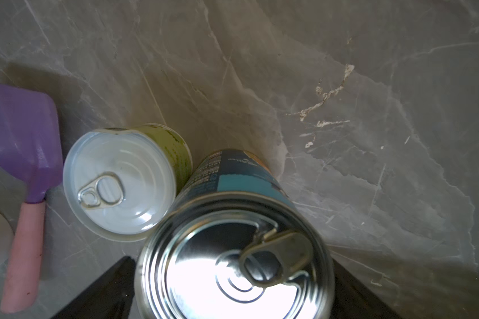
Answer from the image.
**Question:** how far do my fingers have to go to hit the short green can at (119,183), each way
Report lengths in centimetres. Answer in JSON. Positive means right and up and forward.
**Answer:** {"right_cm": -7.1, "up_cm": 1.6, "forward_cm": 4.6}

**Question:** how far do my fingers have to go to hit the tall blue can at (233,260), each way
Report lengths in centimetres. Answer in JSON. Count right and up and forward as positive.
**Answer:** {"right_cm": 0.4, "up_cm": 1.4, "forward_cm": -0.6}

